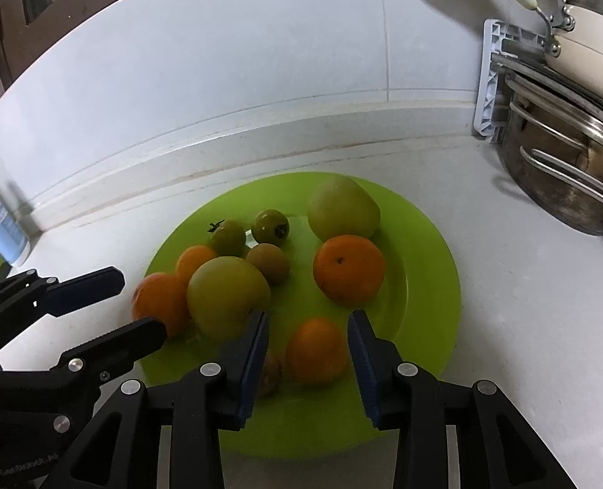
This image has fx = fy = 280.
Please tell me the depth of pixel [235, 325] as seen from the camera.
13.5cm.
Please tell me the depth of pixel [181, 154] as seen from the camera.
28.9cm.
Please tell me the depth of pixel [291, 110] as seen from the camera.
28.2cm.
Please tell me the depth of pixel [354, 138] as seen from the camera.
30.1cm.
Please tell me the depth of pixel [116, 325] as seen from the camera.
18.4cm.
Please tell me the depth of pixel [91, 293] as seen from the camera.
12.5cm.
